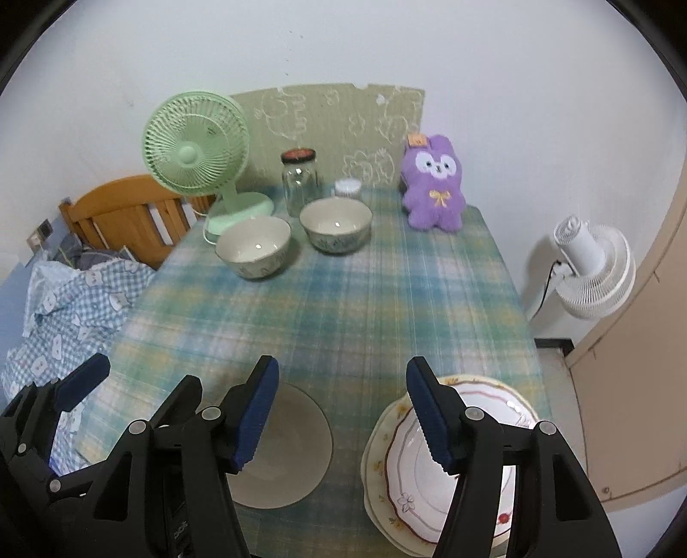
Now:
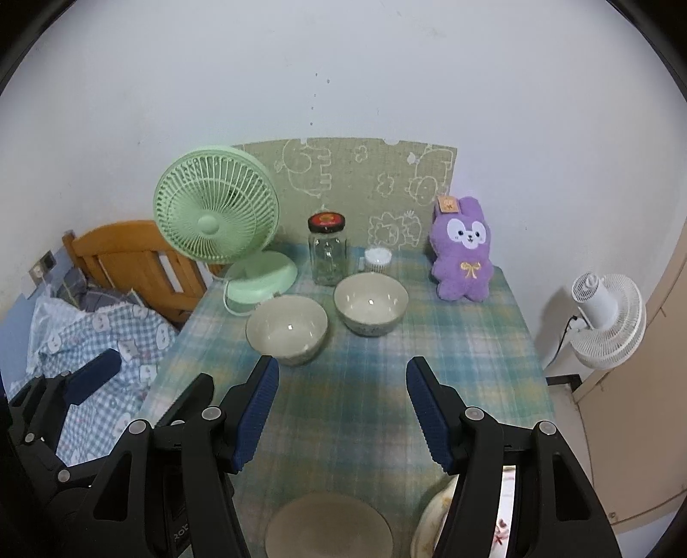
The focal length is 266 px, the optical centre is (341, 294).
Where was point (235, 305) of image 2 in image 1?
[213, 237]
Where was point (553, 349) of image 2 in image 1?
[538, 297]
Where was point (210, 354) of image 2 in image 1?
[186, 278]
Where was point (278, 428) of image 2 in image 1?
[238, 336]
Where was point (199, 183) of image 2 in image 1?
[180, 119]
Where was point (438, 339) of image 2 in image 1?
[405, 260]
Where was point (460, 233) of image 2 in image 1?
[429, 164]
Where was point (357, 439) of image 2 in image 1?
[313, 345]
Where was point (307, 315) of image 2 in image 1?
[274, 233]
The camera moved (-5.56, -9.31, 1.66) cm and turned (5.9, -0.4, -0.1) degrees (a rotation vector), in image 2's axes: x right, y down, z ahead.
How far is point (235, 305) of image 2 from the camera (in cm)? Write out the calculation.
Match in image 1: (213, 237)
Lens distortion: too large to triangulate
Depth ~ 51.9 cm
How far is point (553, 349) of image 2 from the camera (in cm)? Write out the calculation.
Match in image 1: (538, 297)
Lens distortion: too large to triangulate
Depth ~ 59.4 cm
